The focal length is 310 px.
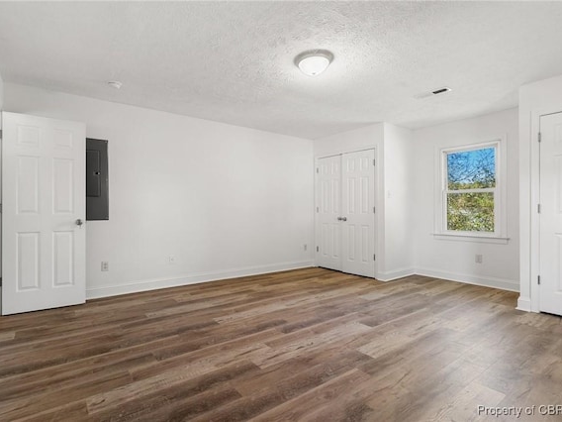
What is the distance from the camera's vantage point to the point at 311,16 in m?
2.28

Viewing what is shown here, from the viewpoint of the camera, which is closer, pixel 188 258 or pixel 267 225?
pixel 188 258

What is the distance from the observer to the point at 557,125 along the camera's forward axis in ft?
11.1

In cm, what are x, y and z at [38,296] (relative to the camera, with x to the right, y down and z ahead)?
(-269, 95, 329)

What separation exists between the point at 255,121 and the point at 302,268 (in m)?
2.87

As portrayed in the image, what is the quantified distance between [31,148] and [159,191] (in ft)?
5.09

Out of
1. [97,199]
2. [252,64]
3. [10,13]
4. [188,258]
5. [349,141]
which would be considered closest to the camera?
[10,13]

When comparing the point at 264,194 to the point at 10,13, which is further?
the point at 264,194

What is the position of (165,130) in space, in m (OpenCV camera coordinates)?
(-1.69, -1.18, 4.44)

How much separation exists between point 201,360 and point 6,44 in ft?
10.2

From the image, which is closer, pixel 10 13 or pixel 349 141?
pixel 10 13

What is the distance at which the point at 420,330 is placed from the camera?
295 cm

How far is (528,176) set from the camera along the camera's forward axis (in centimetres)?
358

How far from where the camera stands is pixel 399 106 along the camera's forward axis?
4.31 meters

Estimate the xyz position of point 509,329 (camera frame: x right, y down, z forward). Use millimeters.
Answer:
(2132, 1110, 2999)

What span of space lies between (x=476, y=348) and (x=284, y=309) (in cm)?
180

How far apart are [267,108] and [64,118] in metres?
2.59

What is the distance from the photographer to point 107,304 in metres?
3.57

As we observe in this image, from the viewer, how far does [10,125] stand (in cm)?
316

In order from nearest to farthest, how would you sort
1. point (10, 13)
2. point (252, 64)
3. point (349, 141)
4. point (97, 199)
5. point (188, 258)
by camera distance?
point (10, 13)
point (252, 64)
point (97, 199)
point (188, 258)
point (349, 141)

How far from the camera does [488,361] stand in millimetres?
2367

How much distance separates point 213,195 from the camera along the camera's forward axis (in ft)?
16.2

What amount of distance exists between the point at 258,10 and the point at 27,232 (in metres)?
3.27
